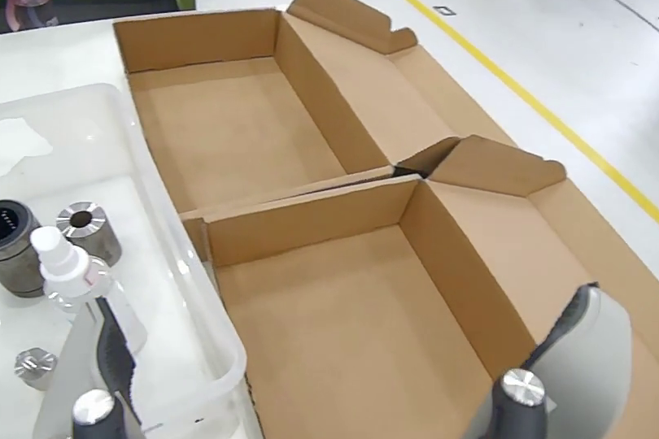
What's the overall length of the white cap? Roughly is fine.
4 centimetres
i need the depth for the silver cylinder @ (84, 224)
Roughly is fine.
34 centimetres
